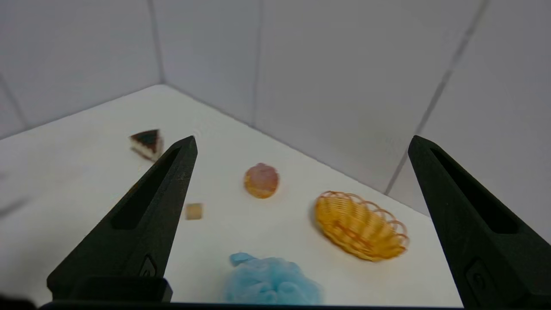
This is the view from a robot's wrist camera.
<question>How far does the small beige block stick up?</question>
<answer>1.6 cm</answer>
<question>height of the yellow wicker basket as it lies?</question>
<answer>4.8 cm</answer>
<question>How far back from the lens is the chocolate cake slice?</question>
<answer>63.8 cm</answer>
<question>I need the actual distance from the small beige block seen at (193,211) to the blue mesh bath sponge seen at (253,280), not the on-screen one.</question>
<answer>23.9 cm</answer>
